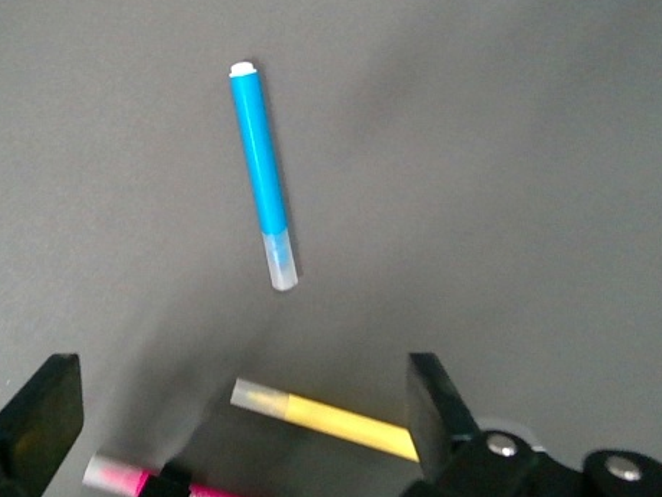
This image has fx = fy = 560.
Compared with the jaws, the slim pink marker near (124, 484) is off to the left.
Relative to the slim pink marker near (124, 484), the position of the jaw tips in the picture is higher.
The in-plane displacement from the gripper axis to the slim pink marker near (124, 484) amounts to 8.2 centimetres to the left and 16.2 centimetres down.
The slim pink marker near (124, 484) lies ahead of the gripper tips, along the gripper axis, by 17.9 centimetres.
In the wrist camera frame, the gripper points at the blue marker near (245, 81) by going up.
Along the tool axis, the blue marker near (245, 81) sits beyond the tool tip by 15.3 centimetres.
